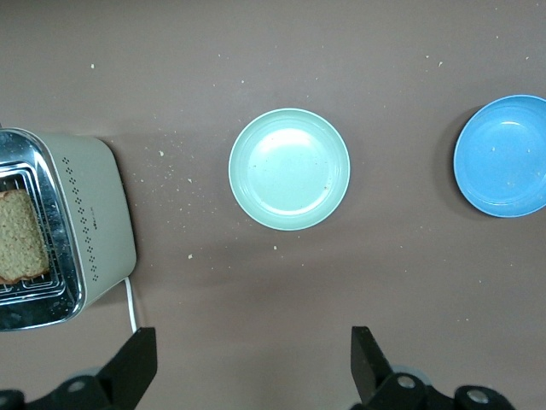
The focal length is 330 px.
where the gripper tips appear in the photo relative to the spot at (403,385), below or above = above
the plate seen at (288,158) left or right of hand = right
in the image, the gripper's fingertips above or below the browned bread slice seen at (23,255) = below
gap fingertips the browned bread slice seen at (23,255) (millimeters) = 380
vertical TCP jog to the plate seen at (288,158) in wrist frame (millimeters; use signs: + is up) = 111
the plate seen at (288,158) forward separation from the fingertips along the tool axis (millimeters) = 399
